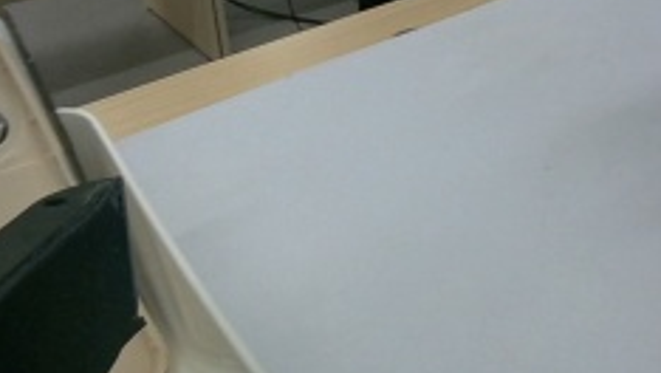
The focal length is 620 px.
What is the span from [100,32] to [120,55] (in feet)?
0.698

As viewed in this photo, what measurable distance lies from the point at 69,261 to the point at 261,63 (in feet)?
1.585

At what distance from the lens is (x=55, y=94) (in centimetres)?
181.1

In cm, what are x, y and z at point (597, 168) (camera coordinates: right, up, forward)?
(16.9, 1.2, 37.8)

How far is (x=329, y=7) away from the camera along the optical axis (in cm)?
213.8

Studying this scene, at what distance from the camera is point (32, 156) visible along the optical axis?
26.6 centimetres

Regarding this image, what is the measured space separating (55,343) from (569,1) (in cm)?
59.7

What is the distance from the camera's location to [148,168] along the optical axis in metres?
0.397

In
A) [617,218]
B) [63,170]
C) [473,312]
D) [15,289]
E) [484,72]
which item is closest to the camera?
[15,289]

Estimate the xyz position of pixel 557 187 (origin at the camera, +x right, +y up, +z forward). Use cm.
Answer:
(13.8, -0.1, 36.6)

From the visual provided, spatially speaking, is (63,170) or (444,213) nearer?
(63,170)

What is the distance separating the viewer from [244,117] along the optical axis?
0.440 m

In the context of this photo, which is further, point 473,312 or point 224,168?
point 224,168

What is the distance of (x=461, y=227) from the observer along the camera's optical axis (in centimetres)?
34.3

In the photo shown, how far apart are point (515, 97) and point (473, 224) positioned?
5.72 inches

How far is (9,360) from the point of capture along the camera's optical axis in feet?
0.219

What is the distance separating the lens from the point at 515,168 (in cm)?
38.2

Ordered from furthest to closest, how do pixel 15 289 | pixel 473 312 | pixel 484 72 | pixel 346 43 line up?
pixel 346 43 → pixel 484 72 → pixel 473 312 → pixel 15 289

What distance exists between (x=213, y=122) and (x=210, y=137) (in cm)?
1.6

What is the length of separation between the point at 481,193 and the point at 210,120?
7.79 inches

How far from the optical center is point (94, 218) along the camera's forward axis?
0.275ft

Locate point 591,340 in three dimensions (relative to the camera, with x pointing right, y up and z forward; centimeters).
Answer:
(12.1, -7.1, 28.1)

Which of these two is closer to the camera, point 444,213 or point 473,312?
point 473,312
